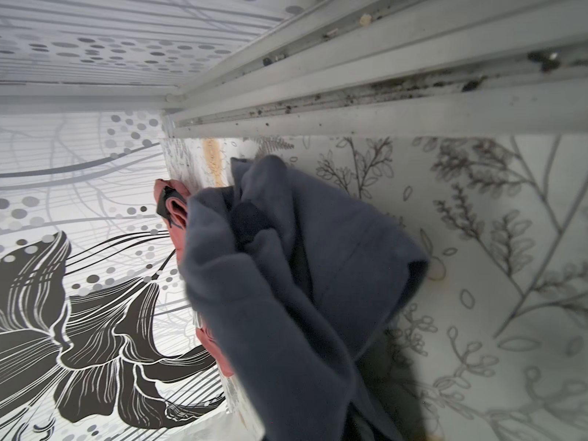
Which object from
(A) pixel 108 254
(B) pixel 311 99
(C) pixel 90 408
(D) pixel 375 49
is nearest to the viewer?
(D) pixel 375 49

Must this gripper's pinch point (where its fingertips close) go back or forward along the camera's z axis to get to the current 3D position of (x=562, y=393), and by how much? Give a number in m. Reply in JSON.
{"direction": "back", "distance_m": 0.029}

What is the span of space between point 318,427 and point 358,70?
0.129 metres

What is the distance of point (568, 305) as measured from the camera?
6.0 centimetres

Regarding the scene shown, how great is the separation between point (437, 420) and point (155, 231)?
500mm

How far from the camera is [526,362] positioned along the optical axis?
71 mm

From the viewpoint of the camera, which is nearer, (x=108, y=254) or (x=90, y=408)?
(x=108, y=254)

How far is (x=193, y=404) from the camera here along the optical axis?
0.616 m

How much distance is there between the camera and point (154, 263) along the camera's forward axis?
494 millimetres

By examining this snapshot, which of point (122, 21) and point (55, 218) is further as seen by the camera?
point (55, 218)

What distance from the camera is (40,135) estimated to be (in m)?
0.374

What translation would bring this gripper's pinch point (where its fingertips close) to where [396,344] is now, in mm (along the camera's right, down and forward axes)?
(41, 4, 18)

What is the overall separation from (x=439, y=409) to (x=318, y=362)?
0.070 m

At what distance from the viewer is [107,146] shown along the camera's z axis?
0.416 meters

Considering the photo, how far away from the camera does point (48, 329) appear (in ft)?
1.414

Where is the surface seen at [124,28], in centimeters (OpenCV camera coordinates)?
(-12.6, -13.4, 19.3)

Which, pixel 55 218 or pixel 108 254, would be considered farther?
pixel 108 254

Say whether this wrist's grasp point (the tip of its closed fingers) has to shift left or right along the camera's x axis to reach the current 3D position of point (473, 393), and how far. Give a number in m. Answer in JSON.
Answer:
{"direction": "right", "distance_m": 0.060}

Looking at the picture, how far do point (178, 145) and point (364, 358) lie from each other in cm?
31.6

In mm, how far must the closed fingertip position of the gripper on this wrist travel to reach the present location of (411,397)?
59

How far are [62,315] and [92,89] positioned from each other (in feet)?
1.117

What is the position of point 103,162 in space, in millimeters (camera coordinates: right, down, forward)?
(-304, -87, 418)

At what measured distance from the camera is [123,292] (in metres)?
0.478

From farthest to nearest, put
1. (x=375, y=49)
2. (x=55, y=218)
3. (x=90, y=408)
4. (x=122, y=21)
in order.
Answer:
(x=90, y=408) > (x=55, y=218) > (x=122, y=21) > (x=375, y=49)

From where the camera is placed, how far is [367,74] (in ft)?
0.361

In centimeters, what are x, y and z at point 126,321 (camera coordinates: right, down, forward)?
(-31.6, 17.9, 49.2)

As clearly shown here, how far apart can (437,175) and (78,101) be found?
1.623 feet
